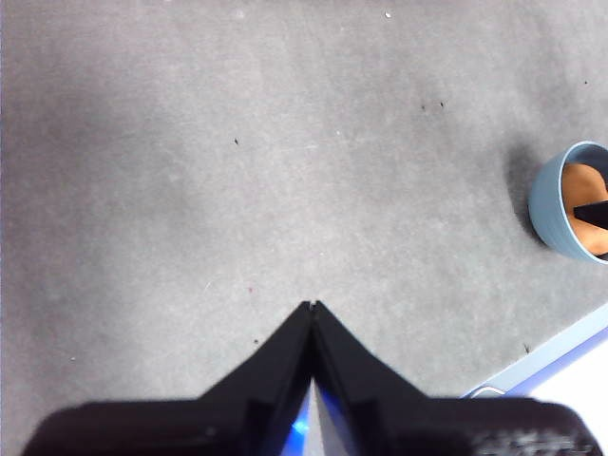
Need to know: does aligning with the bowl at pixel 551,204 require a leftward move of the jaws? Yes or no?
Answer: No.
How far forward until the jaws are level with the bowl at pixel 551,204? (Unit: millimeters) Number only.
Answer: 276
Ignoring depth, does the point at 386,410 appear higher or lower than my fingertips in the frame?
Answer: Lower.
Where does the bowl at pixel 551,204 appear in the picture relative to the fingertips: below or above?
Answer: Above.
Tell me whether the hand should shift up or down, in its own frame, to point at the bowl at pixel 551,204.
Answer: down
